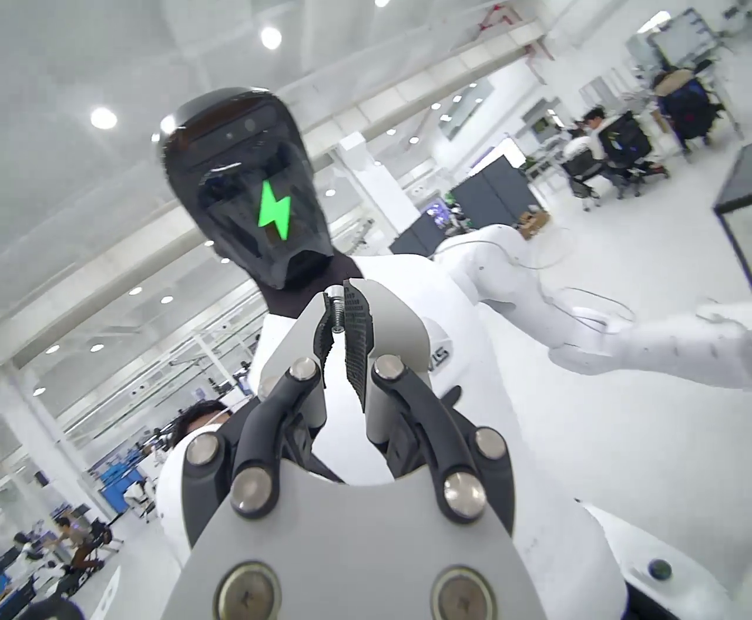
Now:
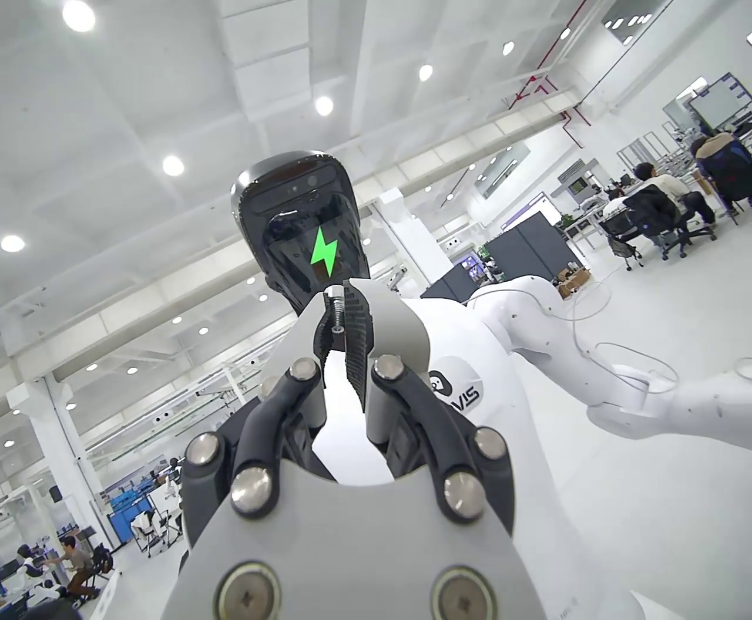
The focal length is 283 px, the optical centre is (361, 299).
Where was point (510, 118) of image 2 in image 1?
[474, 51]
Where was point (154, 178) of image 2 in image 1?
[83, 134]
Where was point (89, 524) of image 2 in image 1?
[81, 501]
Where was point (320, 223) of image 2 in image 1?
[267, 177]
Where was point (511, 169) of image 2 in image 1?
[475, 109]
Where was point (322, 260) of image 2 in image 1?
[273, 221]
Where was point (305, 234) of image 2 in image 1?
[251, 191]
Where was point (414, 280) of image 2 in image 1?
[381, 231]
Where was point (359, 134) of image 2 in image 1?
[312, 70]
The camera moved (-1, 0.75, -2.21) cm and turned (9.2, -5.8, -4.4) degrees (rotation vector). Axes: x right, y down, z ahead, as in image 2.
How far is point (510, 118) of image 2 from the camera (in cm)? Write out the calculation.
Same point in image 1: (474, 51)
Lens distortion: too large to triangulate
Depth by eye: about 601.2 cm
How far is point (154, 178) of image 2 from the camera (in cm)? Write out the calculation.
Same point in image 1: (83, 134)
Lens distortion: too large to triangulate
Depth by eye: about 344.8 cm
